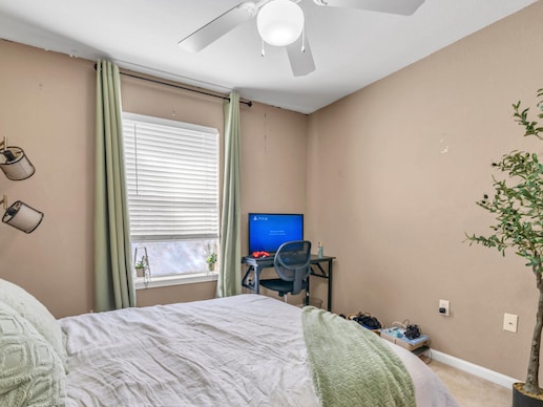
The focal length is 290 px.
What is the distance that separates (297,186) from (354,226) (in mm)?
977

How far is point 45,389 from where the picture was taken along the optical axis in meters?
0.83

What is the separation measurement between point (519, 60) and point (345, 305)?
2.66 m

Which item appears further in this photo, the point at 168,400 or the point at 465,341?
the point at 465,341

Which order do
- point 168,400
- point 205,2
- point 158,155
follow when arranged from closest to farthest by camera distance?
point 168,400, point 205,2, point 158,155

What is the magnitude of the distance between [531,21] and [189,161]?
2921mm

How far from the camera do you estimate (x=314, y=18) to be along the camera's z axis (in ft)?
6.88

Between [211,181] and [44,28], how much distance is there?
1776 mm

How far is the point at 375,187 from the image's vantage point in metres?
3.06

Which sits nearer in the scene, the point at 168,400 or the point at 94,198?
the point at 168,400

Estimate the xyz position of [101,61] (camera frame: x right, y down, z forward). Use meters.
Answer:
(-1.46, -1.21, 2.61)

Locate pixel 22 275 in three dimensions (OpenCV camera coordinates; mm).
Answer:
(-1981, 580, 2299)

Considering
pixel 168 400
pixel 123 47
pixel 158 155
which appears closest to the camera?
pixel 168 400

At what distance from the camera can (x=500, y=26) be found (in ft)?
7.14

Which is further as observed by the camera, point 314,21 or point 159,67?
point 159,67

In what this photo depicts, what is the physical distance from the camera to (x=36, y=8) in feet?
6.58

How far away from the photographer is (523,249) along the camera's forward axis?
176 cm

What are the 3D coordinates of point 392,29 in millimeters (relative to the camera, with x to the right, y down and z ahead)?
(881, -1256, 2228)

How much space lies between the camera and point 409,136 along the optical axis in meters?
2.76

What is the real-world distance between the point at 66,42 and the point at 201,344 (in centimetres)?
253

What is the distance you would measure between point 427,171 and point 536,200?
0.99 meters

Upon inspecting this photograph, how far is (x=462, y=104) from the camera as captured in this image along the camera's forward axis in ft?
7.82

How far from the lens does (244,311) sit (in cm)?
184
